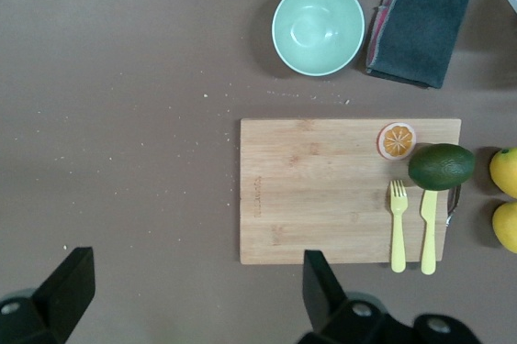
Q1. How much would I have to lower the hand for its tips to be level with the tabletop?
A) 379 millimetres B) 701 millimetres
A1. A

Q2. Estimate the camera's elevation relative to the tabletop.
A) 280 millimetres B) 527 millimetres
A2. B

